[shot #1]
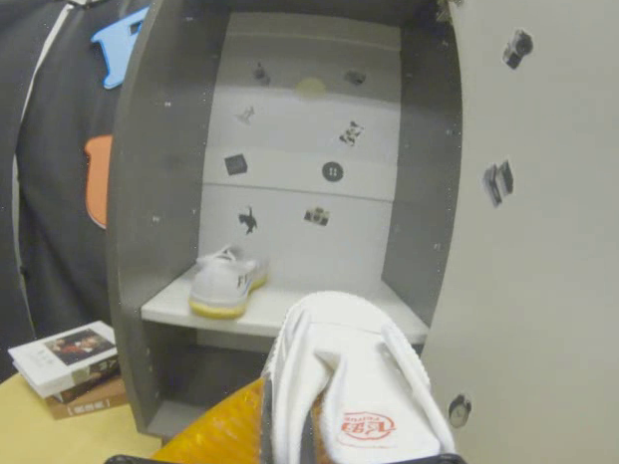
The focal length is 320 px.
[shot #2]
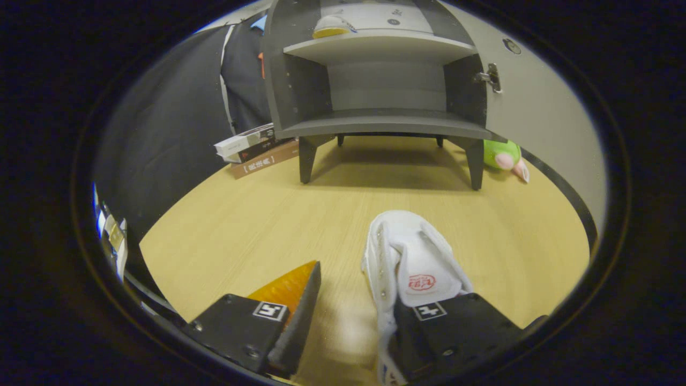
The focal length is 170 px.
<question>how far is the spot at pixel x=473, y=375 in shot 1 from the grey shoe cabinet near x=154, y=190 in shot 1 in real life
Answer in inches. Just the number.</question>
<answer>16.6</answer>
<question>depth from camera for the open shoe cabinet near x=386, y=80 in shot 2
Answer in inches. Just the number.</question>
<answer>14.8</answer>
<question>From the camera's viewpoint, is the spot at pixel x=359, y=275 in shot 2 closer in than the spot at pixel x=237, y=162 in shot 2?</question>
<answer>yes</answer>
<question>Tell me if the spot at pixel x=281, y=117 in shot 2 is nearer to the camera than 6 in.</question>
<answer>no</answer>
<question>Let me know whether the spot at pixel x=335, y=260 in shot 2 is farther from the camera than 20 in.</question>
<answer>no</answer>
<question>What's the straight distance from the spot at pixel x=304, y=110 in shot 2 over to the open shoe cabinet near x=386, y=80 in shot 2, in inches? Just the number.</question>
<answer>10.8</answer>
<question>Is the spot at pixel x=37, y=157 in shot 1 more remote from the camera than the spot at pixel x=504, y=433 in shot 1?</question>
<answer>yes</answer>
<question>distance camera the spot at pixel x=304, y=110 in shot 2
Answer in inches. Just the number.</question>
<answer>12.0</answer>
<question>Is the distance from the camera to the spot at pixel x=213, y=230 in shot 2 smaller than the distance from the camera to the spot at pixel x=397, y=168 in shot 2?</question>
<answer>yes</answer>
